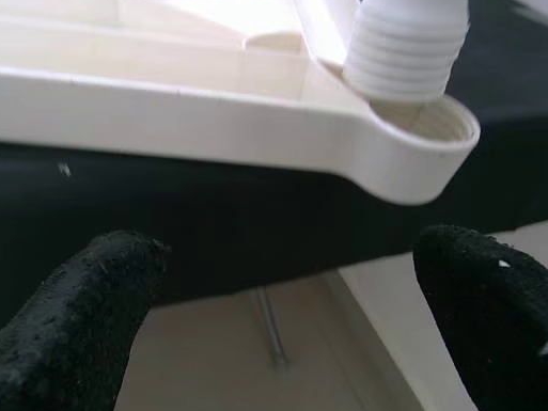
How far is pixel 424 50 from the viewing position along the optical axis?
7.23 inches

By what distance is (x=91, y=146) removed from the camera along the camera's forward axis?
20.8 centimetres

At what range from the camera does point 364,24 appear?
192mm

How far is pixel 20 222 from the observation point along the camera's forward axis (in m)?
0.195

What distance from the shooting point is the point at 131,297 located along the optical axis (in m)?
0.080

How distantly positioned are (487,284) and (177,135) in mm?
160

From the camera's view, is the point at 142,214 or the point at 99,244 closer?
the point at 99,244

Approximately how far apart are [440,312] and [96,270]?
2.65 inches

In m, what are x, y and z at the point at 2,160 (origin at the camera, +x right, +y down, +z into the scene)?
(-0.128, -0.021, 0.197)

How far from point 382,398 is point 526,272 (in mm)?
883

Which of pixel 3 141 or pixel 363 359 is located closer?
pixel 3 141

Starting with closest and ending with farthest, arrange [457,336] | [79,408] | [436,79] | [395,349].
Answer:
[79,408], [457,336], [436,79], [395,349]

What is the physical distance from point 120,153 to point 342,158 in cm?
11.0

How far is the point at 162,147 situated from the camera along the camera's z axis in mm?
209

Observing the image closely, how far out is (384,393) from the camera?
2.827ft

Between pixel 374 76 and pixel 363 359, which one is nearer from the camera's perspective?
pixel 374 76

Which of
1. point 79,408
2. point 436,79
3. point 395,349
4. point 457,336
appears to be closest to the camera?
point 79,408

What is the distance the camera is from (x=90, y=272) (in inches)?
2.73

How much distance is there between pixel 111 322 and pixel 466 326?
0.063 metres

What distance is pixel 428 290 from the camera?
95mm

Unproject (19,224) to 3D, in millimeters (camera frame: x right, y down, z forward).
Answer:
(-118, 9, 195)

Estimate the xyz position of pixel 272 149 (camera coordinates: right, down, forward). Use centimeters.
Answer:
(-0.1, -2.7, 21.2)

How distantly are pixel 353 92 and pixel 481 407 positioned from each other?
0.517 feet
